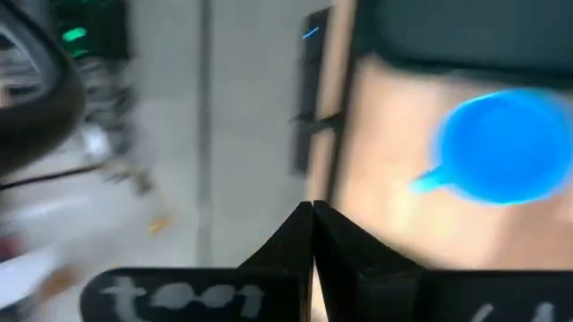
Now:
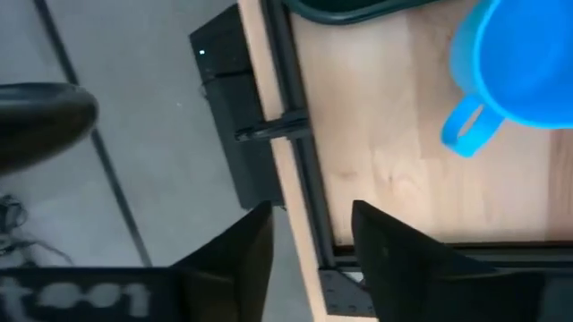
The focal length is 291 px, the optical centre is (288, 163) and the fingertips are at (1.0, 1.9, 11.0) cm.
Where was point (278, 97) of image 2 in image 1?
[333, 105]
